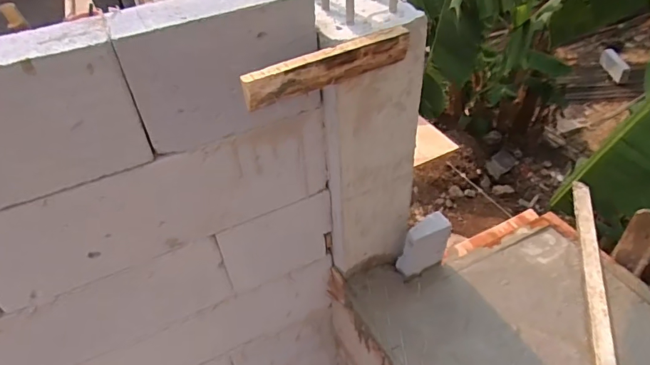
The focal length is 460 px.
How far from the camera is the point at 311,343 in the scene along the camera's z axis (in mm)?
1276

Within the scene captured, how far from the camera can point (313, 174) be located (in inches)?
35.29

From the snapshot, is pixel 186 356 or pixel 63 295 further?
pixel 186 356

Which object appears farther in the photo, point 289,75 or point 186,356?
point 186,356

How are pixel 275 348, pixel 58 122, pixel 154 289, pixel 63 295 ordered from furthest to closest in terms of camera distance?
pixel 275 348
pixel 154 289
pixel 63 295
pixel 58 122

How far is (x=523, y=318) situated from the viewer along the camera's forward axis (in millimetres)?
982

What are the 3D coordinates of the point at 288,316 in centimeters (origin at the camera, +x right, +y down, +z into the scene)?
(-9.1, 33.2, 114.4)

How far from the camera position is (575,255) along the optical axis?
109.1 cm

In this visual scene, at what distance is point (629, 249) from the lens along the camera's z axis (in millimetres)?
1045

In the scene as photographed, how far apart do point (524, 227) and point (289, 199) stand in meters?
0.661

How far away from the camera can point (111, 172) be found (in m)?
0.696

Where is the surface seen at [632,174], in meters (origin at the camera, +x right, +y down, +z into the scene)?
(1.163, -0.031, 1.738)

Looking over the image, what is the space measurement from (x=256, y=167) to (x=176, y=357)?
51.1 centimetres

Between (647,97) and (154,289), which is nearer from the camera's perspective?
(154,289)

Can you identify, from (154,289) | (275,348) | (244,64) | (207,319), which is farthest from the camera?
(275,348)

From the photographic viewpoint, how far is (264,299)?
1.048m

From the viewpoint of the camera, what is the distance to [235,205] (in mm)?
849

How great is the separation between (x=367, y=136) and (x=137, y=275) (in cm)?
49.0

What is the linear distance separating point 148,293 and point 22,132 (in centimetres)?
39.4

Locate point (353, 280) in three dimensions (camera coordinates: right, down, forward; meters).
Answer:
(0.064, 0.224, 1.049)

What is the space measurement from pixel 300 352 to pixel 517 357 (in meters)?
0.595

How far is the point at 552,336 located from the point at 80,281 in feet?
2.988

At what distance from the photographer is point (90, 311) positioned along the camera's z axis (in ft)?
2.765
